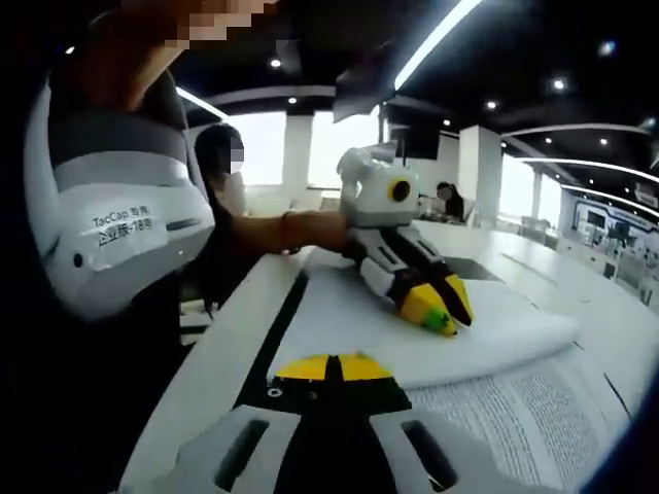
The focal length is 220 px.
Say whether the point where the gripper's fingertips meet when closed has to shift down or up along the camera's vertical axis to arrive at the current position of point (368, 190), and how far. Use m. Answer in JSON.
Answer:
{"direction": "up", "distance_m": 0.114}

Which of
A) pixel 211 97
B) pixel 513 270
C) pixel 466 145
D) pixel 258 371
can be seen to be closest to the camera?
pixel 258 371

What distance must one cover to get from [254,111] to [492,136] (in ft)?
17.207

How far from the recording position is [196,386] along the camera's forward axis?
9.5 centimetres

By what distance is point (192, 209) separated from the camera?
5.59 inches

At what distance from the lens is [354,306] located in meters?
0.201

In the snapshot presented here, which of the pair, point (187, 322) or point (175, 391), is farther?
point (187, 322)

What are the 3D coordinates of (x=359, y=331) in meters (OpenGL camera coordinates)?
(0.021, -0.062, -0.162)

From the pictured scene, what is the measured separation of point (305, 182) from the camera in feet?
14.840

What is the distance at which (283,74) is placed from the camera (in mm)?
2734

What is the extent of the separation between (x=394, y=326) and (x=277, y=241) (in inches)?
8.83

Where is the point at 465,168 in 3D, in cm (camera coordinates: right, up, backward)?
(283.8, 180.6, -377.5)

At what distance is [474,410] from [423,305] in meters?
0.093

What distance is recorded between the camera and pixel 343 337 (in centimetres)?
15.5

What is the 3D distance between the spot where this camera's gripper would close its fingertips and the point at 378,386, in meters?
0.052

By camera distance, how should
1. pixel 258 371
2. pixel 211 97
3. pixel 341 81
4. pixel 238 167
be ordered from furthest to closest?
1. pixel 211 97
2. pixel 341 81
3. pixel 238 167
4. pixel 258 371

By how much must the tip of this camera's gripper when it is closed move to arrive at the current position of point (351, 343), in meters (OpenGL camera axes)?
(0.002, -0.010, -0.020)

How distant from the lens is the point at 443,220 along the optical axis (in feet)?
7.854

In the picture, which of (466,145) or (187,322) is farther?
(466,145)

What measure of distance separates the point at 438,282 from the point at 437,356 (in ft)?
0.243

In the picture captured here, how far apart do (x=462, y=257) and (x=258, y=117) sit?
16.790 ft

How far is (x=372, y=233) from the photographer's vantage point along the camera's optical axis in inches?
8.66

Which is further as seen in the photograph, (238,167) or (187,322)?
(238,167)

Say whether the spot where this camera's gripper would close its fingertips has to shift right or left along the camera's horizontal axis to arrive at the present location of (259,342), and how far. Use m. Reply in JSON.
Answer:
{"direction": "left", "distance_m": 0.067}

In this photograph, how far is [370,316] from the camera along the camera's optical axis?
185mm

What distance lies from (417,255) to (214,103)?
5.177m

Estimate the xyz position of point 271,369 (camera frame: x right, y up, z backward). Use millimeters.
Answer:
(-38, -72, -115)
